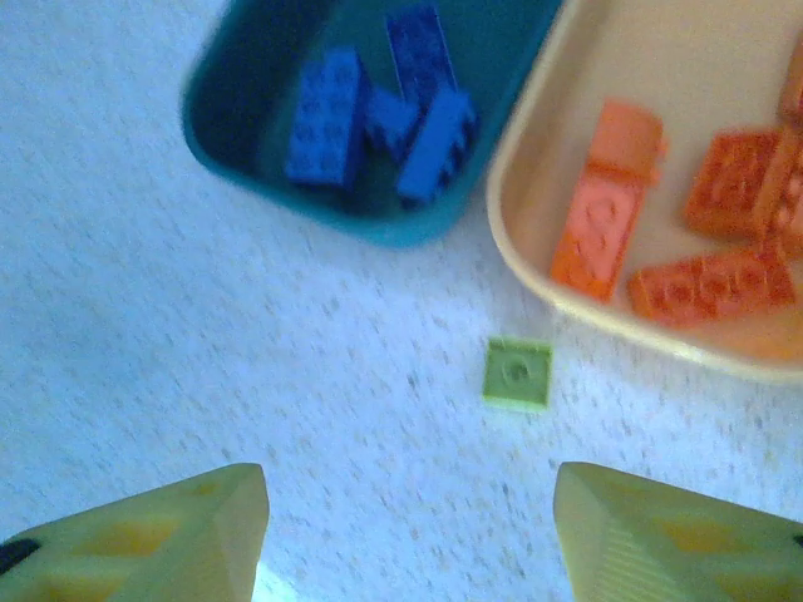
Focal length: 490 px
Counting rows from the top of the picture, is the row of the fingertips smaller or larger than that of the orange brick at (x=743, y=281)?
larger
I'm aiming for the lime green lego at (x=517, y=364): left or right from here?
right
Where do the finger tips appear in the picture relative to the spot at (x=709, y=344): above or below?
below
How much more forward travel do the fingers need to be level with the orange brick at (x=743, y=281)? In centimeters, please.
13.9 centimeters
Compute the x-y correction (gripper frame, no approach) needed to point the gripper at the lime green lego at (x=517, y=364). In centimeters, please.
right: 5.3 centimeters, down: 5.8 centimeters
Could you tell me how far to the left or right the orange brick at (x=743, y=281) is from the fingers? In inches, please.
right: 6.1 inches
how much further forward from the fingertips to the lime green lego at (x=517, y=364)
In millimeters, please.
132 millimeters
